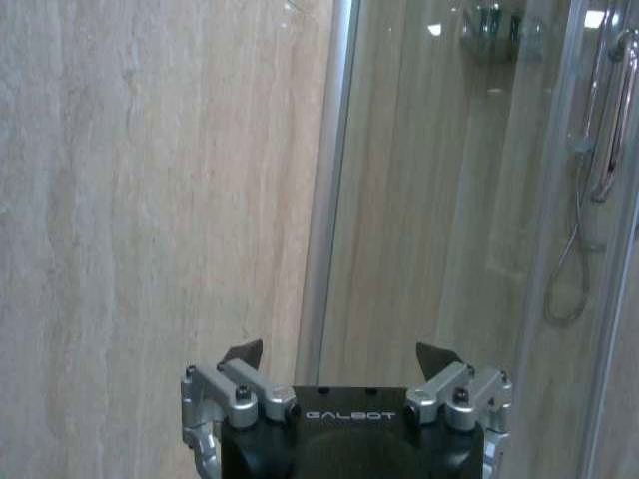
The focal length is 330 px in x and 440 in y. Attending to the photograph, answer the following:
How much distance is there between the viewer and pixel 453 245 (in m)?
0.515

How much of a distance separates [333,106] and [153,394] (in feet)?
1.556

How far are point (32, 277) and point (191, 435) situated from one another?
32.2cm

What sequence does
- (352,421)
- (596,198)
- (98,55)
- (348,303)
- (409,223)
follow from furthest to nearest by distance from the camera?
(348,303) → (409,223) → (596,198) → (98,55) → (352,421)

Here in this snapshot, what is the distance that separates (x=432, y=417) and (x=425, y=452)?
0.014 m

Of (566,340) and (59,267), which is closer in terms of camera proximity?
(59,267)

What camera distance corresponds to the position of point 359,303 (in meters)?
0.617

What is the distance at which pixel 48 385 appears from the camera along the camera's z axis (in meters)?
0.371

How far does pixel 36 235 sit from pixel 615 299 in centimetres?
67.4

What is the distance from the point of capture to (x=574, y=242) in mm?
422

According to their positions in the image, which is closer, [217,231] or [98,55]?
[98,55]

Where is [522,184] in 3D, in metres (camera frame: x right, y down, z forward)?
(0.277, -0.064, 0.456)

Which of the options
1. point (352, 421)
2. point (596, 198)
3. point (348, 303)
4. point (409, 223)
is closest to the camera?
point (352, 421)

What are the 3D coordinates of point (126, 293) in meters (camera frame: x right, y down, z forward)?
(-0.256, 0.047, 0.416)

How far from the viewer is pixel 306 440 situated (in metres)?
0.115

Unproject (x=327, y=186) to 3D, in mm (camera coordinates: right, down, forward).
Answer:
(5, -86, 632)

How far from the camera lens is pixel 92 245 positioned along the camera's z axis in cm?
38.1

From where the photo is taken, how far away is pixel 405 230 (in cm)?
56.2

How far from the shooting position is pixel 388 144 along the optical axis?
583 mm

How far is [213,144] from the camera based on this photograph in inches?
18.66

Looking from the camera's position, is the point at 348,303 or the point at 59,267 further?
the point at 348,303

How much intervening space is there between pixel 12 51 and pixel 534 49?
1.997 ft

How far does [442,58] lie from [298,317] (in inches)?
17.32
